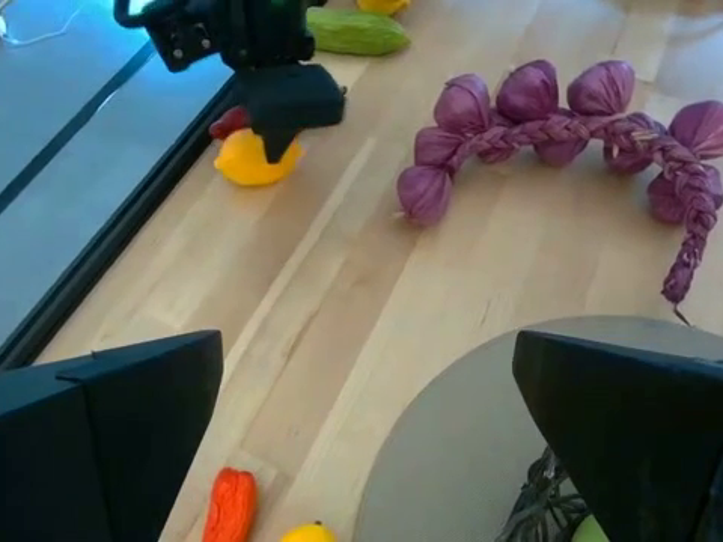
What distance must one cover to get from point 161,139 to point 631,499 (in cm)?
186.8

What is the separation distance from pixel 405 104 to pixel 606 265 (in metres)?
0.252

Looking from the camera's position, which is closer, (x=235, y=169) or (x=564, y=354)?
(x=564, y=354)

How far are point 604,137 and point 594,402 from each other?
1.274 ft

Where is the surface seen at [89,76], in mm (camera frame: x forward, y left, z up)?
(1922, 1123, 805)

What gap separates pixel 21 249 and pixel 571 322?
1.666 meters

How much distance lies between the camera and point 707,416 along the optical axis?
6.9cm

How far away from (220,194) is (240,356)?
0.170 m

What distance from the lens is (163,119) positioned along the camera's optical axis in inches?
69.30

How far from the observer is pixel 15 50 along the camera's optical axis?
2.036m

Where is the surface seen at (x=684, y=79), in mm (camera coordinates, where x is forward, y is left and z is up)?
(516, -324, 193)

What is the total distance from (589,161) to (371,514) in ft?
1.182

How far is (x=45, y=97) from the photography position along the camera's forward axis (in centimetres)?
186.5

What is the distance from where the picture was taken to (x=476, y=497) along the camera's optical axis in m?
0.323

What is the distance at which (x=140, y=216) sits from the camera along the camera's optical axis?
44.5 centimetres

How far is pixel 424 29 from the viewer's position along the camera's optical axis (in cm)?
58.0

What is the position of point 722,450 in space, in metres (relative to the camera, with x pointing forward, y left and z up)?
(0.067, -0.047, -0.024)

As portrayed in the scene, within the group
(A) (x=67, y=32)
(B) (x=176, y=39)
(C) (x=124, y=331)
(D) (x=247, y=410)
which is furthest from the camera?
(A) (x=67, y=32)

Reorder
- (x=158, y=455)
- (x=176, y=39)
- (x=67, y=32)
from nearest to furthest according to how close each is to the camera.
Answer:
(x=158, y=455), (x=176, y=39), (x=67, y=32)

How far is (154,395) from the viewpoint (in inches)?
3.11

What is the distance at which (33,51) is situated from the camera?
2.026 metres

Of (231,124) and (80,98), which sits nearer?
(231,124)

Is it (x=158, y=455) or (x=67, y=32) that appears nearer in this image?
(x=158, y=455)
